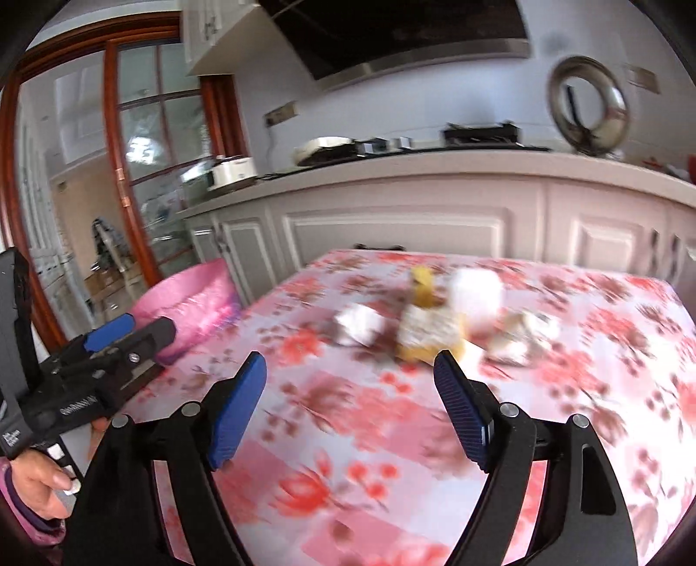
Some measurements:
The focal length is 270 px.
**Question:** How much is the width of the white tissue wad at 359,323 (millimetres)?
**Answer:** 57

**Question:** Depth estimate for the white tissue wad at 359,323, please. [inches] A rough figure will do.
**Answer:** 12

